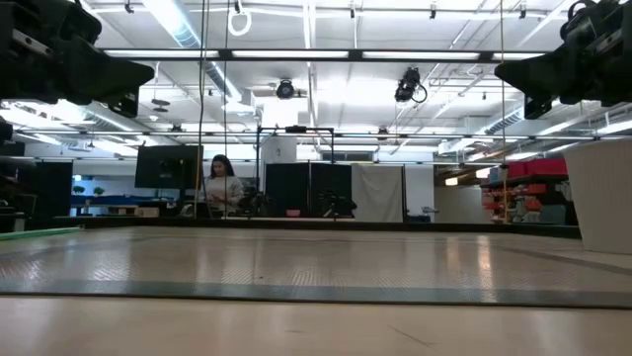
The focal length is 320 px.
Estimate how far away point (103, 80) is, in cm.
35.6
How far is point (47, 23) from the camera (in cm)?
35.8
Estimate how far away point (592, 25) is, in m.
0.38
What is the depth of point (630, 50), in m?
0.30
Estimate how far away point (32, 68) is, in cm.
32.2
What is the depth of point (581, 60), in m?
0.36
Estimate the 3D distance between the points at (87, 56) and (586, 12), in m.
0.57
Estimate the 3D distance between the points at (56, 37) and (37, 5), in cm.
8.6
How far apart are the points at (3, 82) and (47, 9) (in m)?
0.10
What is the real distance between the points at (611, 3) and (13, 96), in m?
0.69
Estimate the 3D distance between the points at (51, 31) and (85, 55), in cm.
5.0
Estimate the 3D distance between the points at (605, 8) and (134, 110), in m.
0.60
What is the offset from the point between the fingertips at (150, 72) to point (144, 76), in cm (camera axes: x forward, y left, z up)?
-0.7, 0.3, -0.7
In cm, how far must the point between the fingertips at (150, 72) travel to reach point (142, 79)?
1.2
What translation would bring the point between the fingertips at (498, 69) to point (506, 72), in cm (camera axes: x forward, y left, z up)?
-0.9, -0.5, -0.7
